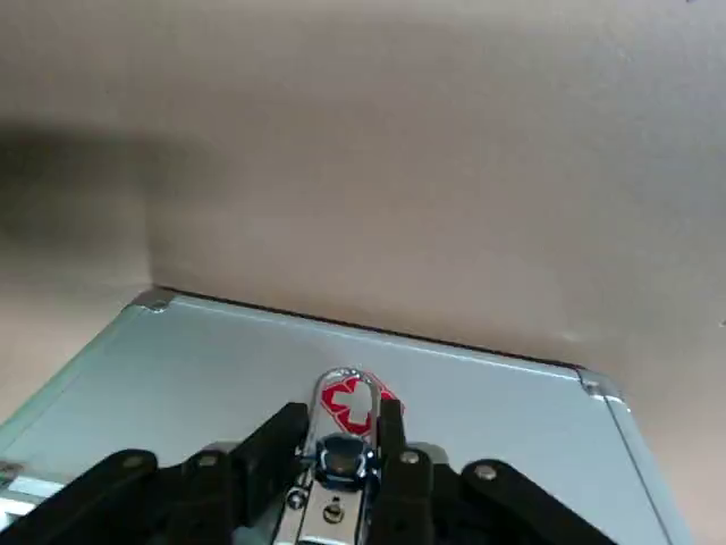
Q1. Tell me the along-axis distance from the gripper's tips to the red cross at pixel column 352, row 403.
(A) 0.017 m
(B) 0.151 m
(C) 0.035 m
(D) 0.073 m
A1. A

